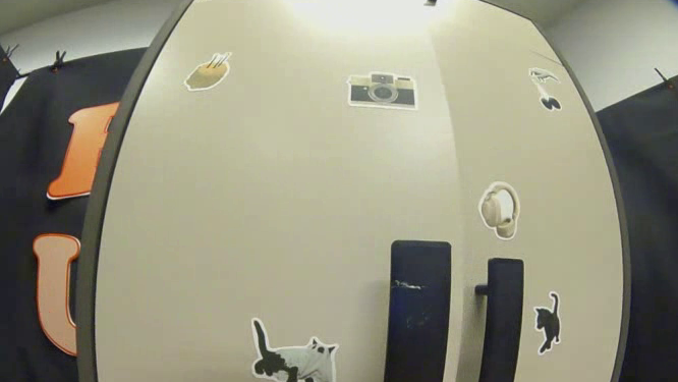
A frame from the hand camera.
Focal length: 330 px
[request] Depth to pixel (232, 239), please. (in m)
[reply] 0.205 meters
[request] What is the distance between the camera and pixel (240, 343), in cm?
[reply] 17.6 centimeters
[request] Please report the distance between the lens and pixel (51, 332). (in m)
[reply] 0.477 meters
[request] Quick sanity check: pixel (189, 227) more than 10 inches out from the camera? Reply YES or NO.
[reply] NO
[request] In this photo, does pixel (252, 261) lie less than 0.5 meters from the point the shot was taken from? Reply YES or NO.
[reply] YES
